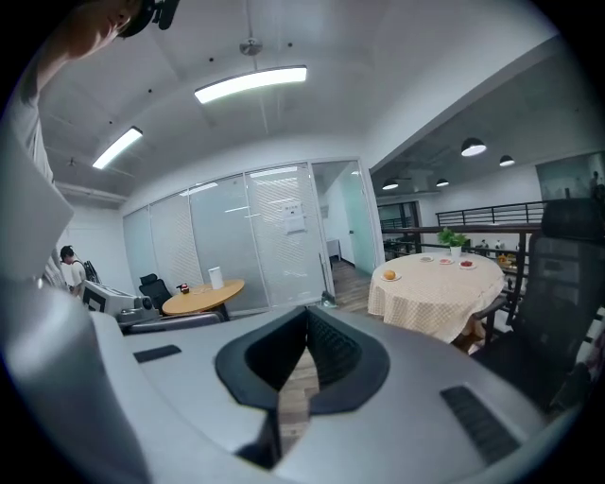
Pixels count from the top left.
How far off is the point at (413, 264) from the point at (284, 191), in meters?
That's roughly 2.054 m.
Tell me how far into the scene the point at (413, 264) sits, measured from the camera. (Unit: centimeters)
I'd say 111.3 cm.
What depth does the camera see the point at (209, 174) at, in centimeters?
Its depth is about 214.6 cm.
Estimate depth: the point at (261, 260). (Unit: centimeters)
It's roughly 226.0 cm from the lens.
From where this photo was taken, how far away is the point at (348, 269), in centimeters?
About 377.5 cm from the camera.
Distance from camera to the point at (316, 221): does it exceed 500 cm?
nope
